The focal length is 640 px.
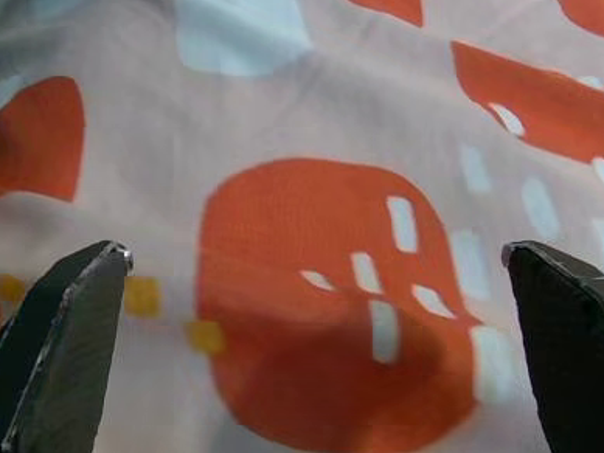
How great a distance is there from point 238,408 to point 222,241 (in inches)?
1.44

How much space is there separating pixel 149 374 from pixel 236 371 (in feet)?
0.06

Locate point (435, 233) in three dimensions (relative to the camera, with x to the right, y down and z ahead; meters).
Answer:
(0.033, 0.002, 0.160)

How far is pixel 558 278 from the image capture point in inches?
3.80

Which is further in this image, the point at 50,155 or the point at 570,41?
the point at 570,41

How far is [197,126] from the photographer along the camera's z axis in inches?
6.14

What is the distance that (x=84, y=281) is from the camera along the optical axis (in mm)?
89

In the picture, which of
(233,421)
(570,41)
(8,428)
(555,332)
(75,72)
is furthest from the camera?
(570,41)

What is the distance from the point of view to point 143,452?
0.12 m

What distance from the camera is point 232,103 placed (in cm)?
16.1

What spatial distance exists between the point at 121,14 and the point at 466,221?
10.9 centimetres

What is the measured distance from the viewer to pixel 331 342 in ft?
0.43

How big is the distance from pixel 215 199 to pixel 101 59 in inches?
2.05

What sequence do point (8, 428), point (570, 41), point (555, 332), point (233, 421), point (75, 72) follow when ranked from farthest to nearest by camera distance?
point (570, 41)
point (75, 72)
point (233, 421)
point (555, 332)
point (8, 428)

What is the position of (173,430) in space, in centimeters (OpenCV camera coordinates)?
(-2.5, 4.0, 12.3)

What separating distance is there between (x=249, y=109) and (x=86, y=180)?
0.146ft

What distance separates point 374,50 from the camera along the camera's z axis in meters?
0.18

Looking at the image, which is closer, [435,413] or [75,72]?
[435,413]

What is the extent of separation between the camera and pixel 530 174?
0.18 m

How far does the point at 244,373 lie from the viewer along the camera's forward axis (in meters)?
0.13

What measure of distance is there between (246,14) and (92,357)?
0.12 meters

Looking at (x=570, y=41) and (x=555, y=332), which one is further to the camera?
(x=570, y=41)

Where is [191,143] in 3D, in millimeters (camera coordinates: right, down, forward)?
(-27, -20, 153)
